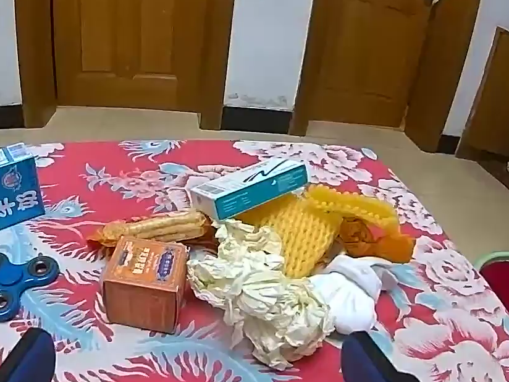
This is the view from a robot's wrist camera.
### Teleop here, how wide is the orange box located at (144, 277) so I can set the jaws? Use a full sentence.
The span of the orange box located at (144, 277) from edge to edge is 5.1 cm.

